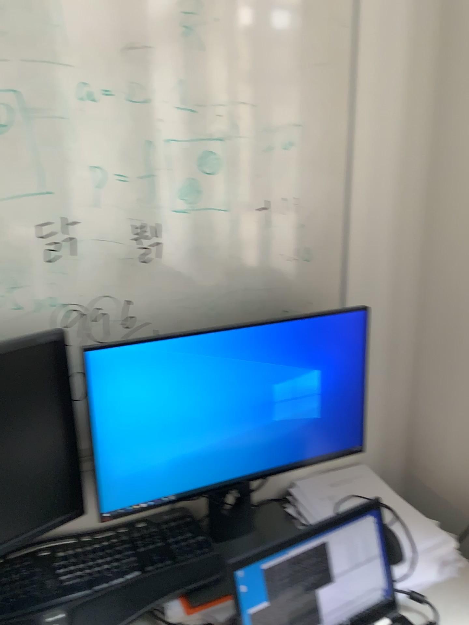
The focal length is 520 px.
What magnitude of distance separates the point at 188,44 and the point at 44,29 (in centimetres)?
25

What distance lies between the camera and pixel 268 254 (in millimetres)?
1120

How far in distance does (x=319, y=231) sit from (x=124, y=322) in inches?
18.6

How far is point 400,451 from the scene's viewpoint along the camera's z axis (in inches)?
57.5

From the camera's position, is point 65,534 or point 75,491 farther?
point 65,534

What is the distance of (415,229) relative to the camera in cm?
129

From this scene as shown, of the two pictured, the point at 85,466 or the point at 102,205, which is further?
the point at 85,466

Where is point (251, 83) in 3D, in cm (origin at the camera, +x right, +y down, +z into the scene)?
(4, -43, 101)

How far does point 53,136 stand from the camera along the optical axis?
89cm

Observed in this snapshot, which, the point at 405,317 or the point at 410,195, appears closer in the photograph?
the point at 410,195

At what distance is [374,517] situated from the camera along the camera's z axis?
101cm

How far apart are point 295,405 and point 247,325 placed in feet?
0.65

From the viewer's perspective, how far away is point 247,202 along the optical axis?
1.07m

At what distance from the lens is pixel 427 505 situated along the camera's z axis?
1.41m

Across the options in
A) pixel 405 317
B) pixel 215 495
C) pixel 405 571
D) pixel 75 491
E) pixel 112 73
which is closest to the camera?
pixel 112 73

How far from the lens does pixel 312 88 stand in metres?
1.07

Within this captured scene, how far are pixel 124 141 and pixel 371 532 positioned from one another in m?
0.86

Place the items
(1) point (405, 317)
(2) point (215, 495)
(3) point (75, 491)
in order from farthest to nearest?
(1) point (405, 317) → (2) point (215, 495) → (3) point (75, 491)

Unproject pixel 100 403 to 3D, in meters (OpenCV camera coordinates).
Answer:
(-0.23, 0.16, 0.88)

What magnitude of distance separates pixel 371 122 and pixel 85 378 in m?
0.82

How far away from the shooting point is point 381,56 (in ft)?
3.70

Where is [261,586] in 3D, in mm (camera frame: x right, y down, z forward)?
(46, 467, 864)

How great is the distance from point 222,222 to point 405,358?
660 millimetres
